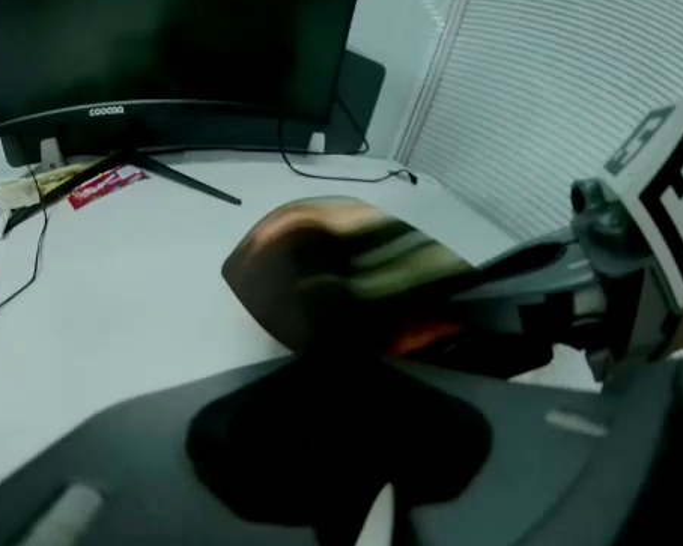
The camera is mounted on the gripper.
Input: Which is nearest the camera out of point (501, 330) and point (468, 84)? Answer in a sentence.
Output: Of the two, point (501, 330) and point (468, 84), the one nearest the camera is point (501, 330).
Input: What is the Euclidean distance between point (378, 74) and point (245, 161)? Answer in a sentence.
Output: Between point (378, 74) and point (245, 161), the distance is 36.5 centimeters.
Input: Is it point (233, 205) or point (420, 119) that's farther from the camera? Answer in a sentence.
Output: Between point (233, 205) and point (420, 119), the one lying at greater depth is point (420, 119).
